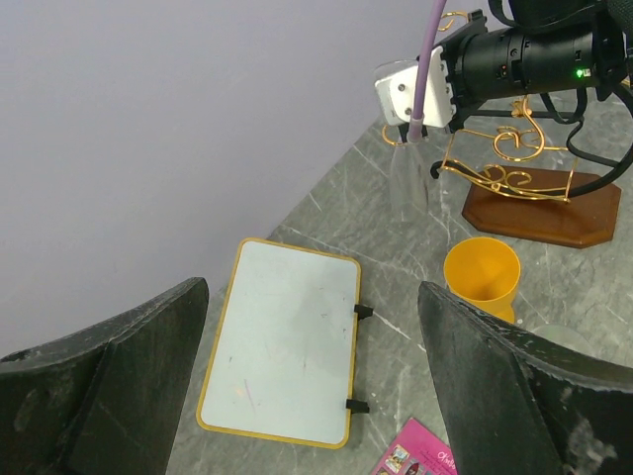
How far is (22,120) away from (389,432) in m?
0.626

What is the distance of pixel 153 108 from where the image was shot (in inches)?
21.92

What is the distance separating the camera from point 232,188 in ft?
2.345

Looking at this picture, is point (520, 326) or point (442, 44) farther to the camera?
point (520, 326)

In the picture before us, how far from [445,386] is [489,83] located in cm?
29.8

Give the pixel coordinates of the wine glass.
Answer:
(407, 184)

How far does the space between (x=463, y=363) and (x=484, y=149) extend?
721 mm

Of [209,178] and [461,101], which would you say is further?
[209,178]

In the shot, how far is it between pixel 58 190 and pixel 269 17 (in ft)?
1.332

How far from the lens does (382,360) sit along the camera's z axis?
601 millimetres

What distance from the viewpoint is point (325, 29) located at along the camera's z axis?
2.252 feet

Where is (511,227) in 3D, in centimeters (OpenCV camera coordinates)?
(31.5, -2.1, 61.9)

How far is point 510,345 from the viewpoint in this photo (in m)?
0.084

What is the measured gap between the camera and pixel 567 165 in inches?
25.65

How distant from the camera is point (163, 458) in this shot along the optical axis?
0.110m

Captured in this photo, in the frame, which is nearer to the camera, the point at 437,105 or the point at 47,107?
the point at 437,105

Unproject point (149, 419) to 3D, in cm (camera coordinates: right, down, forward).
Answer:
(-4.3, 4.7, 10.0)

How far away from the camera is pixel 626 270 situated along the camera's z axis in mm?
537
